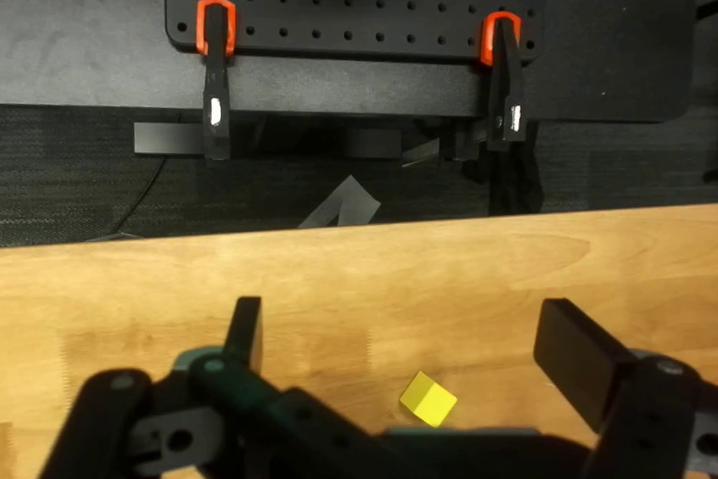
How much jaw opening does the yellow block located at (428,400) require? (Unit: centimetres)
Around 4.1 cm
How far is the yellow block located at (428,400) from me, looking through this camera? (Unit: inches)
Around 18.1 in
